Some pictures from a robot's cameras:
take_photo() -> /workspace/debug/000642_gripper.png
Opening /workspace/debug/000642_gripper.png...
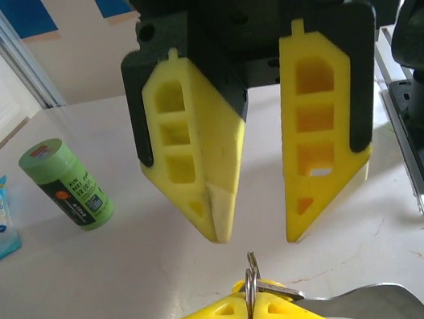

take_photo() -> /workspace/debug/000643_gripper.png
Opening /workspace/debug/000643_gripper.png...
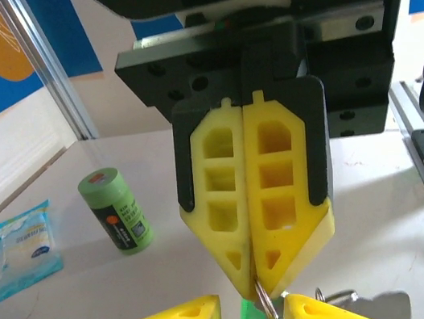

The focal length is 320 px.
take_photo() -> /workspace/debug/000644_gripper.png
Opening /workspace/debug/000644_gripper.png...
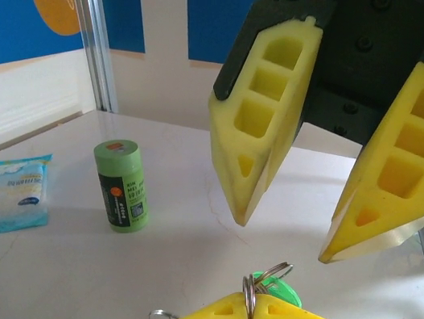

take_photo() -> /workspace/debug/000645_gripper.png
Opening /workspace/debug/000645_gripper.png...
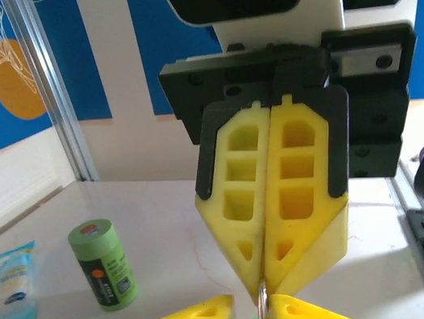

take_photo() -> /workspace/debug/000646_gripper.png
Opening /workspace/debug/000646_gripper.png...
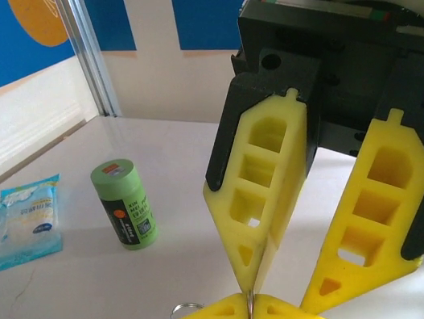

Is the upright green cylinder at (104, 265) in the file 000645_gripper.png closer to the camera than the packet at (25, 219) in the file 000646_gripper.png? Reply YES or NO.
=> YES
